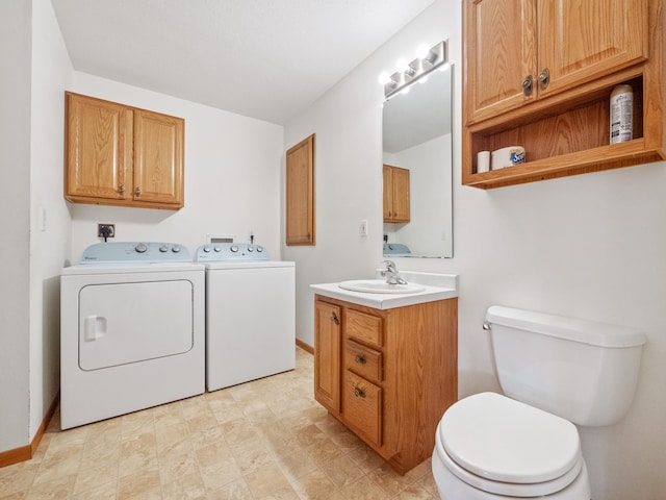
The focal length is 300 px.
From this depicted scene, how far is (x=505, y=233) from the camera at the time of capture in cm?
139

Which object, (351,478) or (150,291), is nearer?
(351,478)

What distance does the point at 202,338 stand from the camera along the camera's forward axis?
2.15 m

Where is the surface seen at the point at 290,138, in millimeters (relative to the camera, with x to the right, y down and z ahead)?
(-450, -1194, 3225)

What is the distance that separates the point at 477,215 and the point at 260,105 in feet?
7.68

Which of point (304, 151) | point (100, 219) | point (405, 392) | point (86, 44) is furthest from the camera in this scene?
point (304, 151)

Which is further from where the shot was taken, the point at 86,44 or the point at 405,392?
the point at 86,44

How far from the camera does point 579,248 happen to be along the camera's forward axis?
1163mm

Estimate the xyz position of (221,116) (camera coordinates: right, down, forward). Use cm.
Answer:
(-110, -132, 298)

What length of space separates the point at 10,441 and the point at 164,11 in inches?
93.2

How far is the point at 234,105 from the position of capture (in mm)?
2908

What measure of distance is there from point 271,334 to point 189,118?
212 centimetres

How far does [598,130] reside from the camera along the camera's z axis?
1092mm

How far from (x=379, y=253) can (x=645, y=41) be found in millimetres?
1482

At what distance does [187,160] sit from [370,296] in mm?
2318

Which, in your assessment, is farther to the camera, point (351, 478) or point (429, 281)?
point (429, 281)

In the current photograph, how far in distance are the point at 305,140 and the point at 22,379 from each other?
254cm

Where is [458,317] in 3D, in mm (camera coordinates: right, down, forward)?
(656, 351, 1582)

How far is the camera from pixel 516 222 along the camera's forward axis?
1.35m

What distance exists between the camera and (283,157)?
3.37 meters

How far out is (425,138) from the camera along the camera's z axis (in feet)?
5.76

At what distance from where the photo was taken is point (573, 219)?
117cm

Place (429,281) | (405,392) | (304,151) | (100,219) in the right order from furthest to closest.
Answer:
(304,151) → (100,219) → (429,281) → (405,392)
